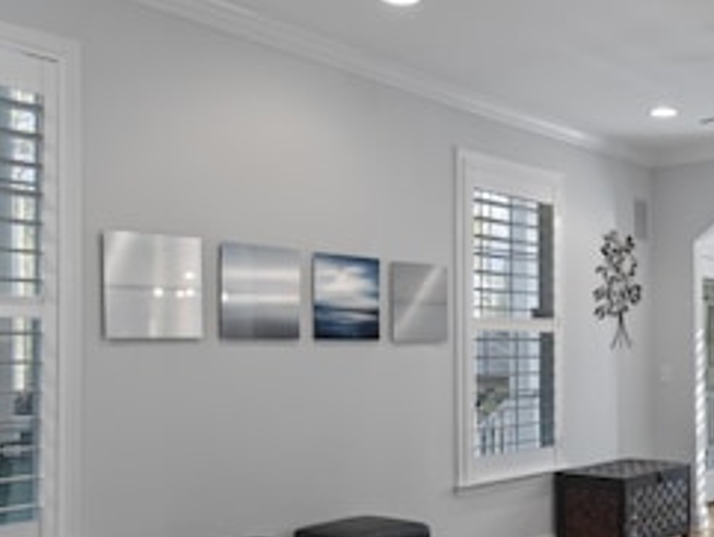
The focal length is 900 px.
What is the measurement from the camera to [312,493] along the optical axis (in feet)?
14.5

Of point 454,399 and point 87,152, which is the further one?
point 454,399

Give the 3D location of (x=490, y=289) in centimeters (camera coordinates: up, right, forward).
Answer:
(-13, 82, 544)

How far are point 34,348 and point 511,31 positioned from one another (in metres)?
2.44

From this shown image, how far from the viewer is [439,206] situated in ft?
16.9

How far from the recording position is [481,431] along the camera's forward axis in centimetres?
531

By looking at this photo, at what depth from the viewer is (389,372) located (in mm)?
4806

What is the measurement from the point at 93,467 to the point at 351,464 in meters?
1.28

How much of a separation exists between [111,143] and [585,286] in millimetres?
3323

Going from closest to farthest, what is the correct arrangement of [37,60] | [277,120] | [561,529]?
[37,60] → [277,120] → [561,529]

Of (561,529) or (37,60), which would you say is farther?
(561,529)

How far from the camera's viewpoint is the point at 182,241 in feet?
13.4

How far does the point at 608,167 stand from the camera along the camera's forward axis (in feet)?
20.9

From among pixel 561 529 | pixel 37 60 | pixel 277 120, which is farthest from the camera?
pixel 561 529

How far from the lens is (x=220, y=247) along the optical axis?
4.21 m

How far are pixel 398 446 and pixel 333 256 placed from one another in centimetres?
106

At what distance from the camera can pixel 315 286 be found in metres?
4.52

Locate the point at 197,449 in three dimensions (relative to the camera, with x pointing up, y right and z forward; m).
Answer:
(-0.78, -0.65, 4.06)

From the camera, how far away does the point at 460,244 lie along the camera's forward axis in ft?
17.2

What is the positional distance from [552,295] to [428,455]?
1.51 metres

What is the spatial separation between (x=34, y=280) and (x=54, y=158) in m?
0.46

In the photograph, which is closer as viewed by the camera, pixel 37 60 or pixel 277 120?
pixel 37 60

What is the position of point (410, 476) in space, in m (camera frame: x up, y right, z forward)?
(-1.12, 0.30, 4.84)
